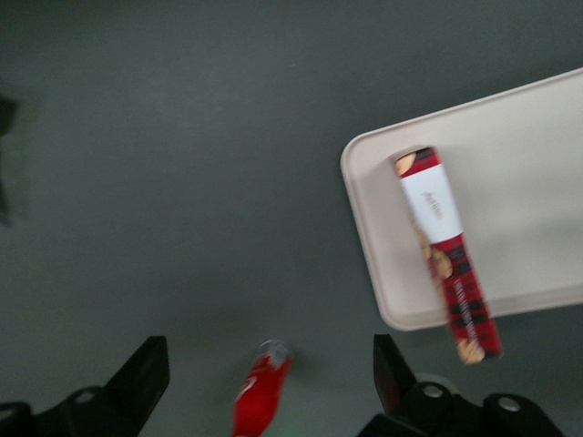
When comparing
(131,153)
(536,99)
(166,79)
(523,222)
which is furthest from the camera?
(131,153)

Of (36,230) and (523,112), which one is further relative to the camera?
(36,230)

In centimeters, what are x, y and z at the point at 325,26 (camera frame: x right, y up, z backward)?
(3.6, 22.2, -39.7)

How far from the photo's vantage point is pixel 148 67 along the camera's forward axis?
0.446 metres

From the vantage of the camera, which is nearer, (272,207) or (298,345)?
(272,207)

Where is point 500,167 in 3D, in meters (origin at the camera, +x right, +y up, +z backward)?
(0.233, 0.063, -0.397)

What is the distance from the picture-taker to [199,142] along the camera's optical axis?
0.457 metres

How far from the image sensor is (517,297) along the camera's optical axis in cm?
42.6

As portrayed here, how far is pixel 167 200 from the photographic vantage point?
1.591ft

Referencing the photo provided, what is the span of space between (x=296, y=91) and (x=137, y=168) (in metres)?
0.241

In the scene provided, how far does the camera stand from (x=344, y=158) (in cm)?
42.4

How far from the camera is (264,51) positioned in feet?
1.364

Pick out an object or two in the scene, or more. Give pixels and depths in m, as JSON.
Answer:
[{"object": "box", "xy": [446, 250], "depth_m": 0.373}, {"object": "red bottle", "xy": [260, 392], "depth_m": 0.432}, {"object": "tray", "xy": [537, 147], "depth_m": 0.385}]

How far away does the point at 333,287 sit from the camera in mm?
470

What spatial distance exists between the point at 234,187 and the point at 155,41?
204 millimetres

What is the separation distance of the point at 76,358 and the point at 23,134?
363 millimetres

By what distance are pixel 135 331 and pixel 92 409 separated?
19.84 inches

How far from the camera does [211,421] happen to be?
0.564m
